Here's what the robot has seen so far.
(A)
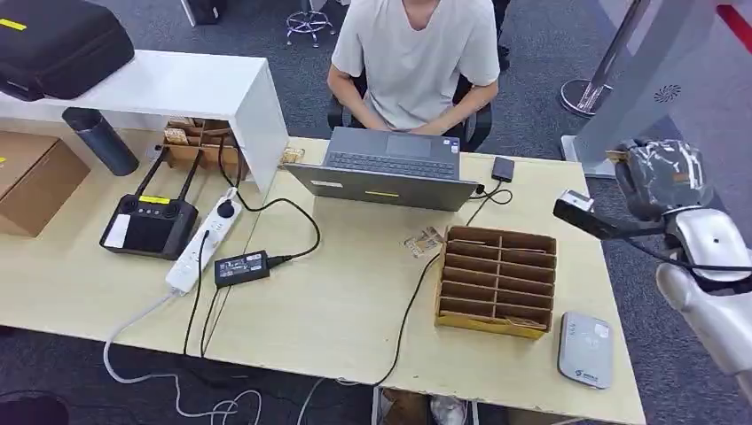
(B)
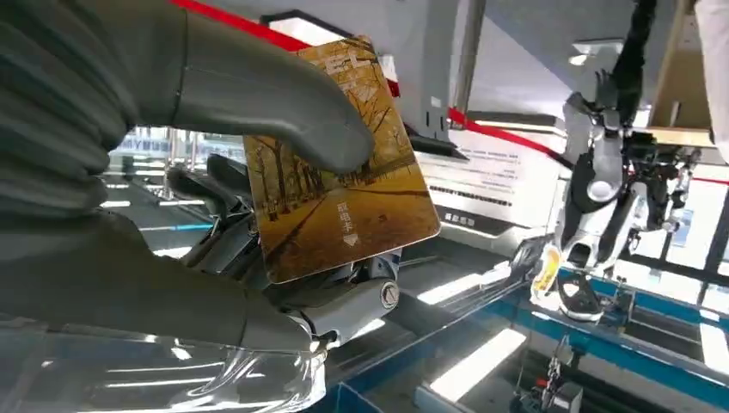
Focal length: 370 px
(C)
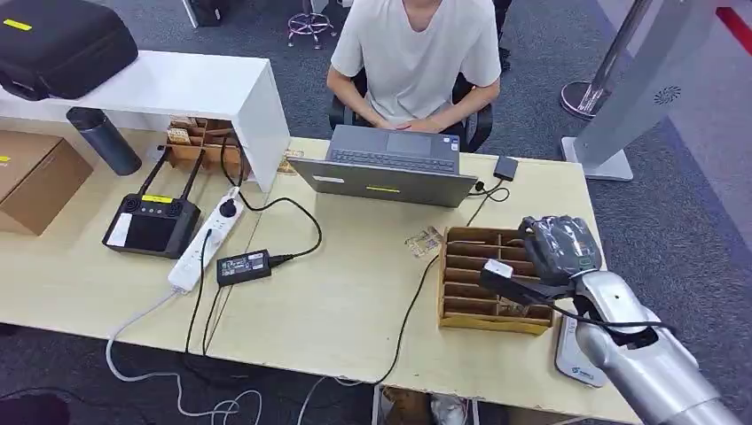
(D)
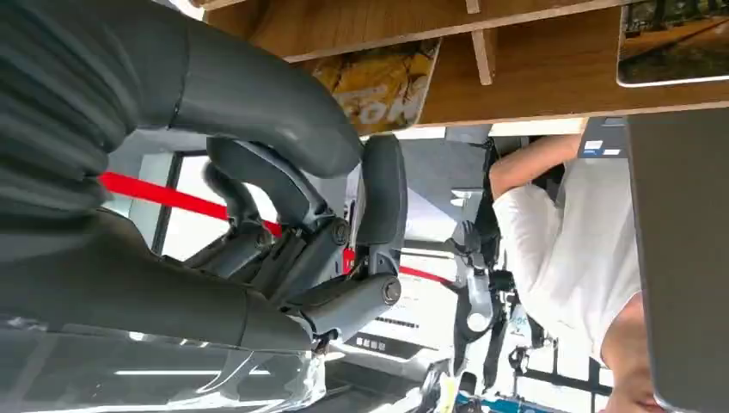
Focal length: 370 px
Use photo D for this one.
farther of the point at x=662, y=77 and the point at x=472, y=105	The point at x=472, y=105
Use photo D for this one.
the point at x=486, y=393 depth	6 feet
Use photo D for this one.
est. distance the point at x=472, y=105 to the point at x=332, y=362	29 feet
